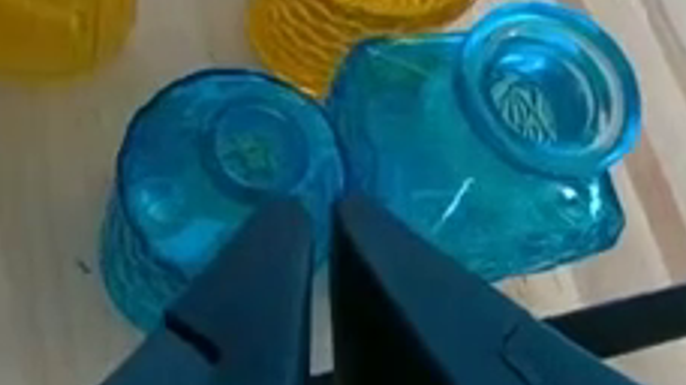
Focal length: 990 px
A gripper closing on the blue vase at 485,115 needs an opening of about 7.5 centimeters.
